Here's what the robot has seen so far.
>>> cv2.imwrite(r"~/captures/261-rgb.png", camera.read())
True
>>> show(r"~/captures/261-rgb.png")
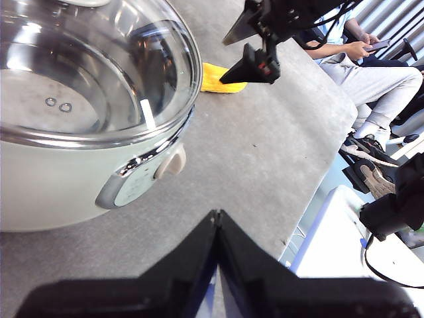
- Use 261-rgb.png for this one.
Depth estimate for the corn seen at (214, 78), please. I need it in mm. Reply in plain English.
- The corn seen at (214, 78) has a depth from the camera of 487 mm.
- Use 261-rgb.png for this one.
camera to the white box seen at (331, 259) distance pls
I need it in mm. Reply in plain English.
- The distance from the camera to the white box seen at (331, 259) is 435 mm.
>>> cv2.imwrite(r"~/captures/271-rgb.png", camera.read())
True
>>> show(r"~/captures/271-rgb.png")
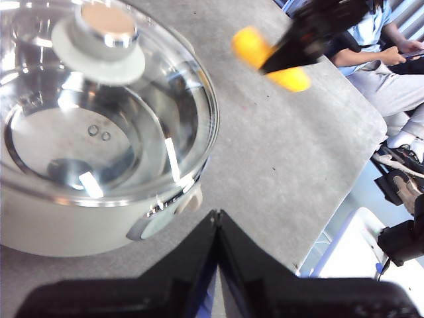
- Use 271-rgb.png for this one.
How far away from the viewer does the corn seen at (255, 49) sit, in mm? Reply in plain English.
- The range from the camera to the corn seen at (255, 49) is 415 mm.
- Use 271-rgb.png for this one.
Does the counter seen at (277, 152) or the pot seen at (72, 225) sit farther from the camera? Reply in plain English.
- Of the counter seen at (277, 152) and the pot seen at (72, 225), the one with the larger depth is the counter.
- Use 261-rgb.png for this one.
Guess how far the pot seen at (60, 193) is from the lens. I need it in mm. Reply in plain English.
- The pot seen at (60, 193) appears at a camera distance of 194 mm.
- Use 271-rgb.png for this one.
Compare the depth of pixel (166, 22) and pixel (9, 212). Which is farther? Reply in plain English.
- Of the two, pixel (166, 22) and pixel (9, 212), the farther is pixel (166, 22).
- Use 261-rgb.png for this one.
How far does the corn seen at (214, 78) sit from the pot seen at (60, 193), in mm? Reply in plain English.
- The straight-line distance between the pot seen at (60, 193) and the corn seen at (214, 78) is 344 mm.
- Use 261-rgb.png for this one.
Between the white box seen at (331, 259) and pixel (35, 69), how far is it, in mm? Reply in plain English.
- Going straight from pixel (35, 69) to the white box seen at (331, 259) covers 443 mm.
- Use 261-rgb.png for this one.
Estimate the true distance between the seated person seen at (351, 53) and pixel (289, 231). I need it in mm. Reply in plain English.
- The distance separating the seated person seen at (351, 53) and pixel (289, 231) is roughly 1273 mm.
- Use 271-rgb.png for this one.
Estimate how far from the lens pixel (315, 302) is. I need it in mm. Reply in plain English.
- The camera sees pixel (315, 302) at a depth of 52 mm.
